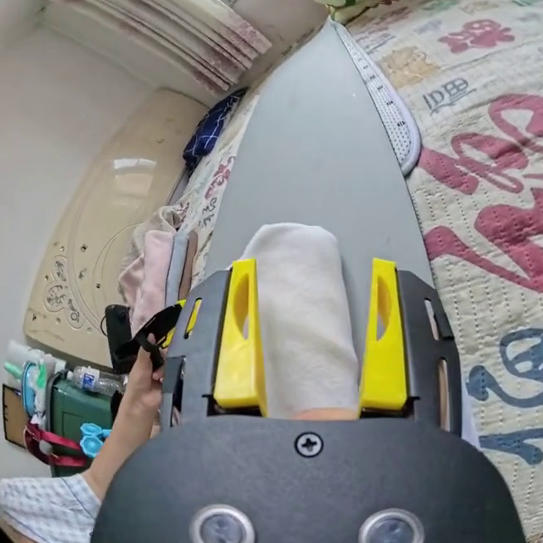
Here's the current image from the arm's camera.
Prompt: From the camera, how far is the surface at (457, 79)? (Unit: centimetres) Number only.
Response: 27.1

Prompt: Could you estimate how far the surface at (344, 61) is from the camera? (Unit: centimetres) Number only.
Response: 63.5

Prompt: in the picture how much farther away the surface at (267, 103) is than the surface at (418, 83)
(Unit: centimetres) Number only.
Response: 74.4

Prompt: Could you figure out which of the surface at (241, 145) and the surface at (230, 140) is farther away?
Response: surface at (230, 140)

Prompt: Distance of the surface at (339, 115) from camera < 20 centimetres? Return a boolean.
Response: False

